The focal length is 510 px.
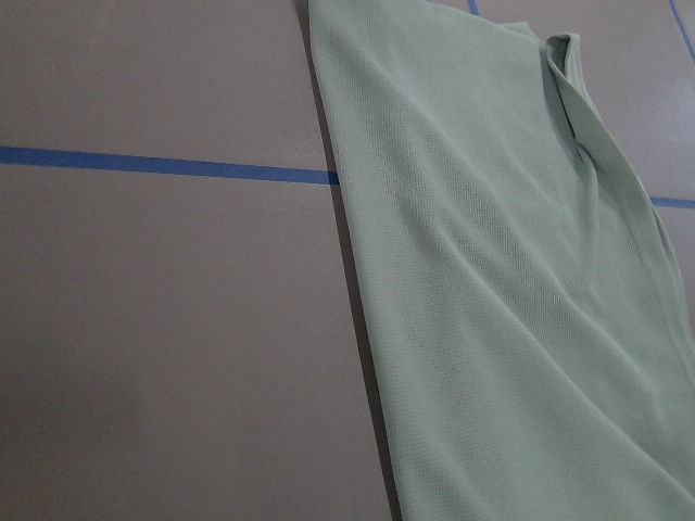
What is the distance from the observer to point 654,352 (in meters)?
0.429

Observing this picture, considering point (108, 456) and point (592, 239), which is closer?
point (108, 456)

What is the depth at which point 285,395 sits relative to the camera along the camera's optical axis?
282mm

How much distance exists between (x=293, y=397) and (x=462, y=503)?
0.391 ft

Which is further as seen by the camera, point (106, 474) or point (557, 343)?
point (557, 343)

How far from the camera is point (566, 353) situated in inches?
14.99

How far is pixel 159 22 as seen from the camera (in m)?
0.328

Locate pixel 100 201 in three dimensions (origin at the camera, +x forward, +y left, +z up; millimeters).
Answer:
(274, 135, 34)

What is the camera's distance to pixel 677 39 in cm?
66.8

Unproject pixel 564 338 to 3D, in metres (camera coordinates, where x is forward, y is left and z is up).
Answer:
(0.384, -0.164, -0.057)

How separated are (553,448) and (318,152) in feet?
0.851

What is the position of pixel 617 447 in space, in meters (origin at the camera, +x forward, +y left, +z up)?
(0.373, -0.199, -0.136)

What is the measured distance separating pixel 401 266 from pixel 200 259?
0.435 feet

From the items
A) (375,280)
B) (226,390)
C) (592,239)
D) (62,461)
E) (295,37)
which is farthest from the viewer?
(592,239)

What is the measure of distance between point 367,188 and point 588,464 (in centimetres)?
24.9

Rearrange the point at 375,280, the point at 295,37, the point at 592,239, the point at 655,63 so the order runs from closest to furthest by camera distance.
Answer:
the point at 375,280 < the point at 295,37 < the point at 592,239 < the point at 655,63

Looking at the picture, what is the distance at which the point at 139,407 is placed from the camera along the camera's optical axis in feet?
0.819

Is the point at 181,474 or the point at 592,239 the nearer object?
the point at 181,474

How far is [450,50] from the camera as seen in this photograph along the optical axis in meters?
0.446

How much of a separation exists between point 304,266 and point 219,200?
0.065 meters

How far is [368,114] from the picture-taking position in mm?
376

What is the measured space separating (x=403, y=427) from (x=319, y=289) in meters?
0.097

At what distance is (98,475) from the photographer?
23.3 cm
